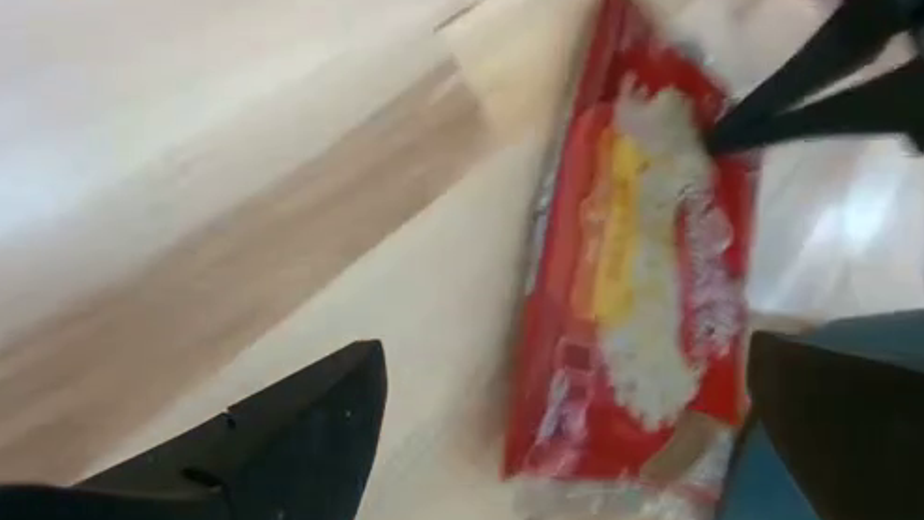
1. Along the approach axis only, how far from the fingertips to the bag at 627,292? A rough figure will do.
4 inches
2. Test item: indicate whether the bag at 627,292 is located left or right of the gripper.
right
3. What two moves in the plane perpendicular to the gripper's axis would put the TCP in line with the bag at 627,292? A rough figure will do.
1 inch right and 1 inch down
